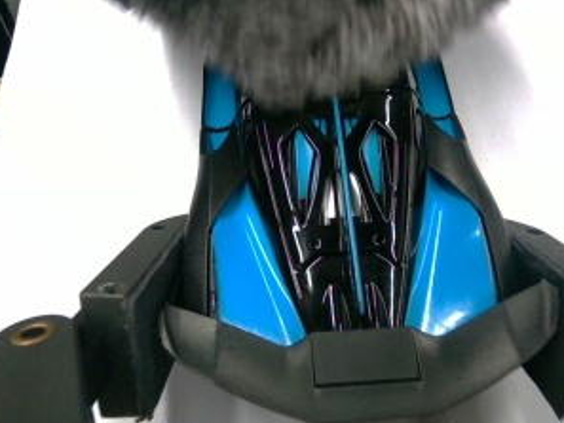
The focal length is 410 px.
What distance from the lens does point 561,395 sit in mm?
64

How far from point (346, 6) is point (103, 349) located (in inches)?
2.99

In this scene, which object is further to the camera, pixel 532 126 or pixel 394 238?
pixel 532 126

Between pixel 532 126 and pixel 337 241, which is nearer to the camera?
pixel 337 241

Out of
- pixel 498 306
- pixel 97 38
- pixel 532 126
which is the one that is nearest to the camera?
pixel 498 306

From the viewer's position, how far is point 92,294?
6.2 cm

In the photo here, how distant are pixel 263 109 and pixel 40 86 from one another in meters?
0.097

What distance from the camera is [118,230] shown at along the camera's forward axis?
11.4 cm

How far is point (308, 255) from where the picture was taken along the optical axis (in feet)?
0.237

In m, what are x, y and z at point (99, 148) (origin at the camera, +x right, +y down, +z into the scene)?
(-0.055, -0.019, 0.127)

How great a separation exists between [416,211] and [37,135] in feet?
0.388

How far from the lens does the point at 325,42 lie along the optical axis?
0.261 ft

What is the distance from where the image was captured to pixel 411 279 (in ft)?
0.227

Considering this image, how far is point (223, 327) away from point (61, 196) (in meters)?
0.082

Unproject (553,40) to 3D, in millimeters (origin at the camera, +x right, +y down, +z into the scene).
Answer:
(94, -59, 139)

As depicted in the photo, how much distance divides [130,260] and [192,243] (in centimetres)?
1.1

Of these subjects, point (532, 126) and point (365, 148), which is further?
point (532, 126)

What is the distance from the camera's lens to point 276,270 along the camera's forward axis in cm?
7.0

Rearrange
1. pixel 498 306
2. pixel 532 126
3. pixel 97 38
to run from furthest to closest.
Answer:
1. pixel 97 38
2. pixel 532 126
3. pixel 498 306

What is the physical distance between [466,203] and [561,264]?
0.018 metres

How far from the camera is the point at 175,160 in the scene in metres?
0.124

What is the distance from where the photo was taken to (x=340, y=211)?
0.245ft

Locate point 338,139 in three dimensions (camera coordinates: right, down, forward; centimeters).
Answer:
(1.1, -1.4, 7.9)
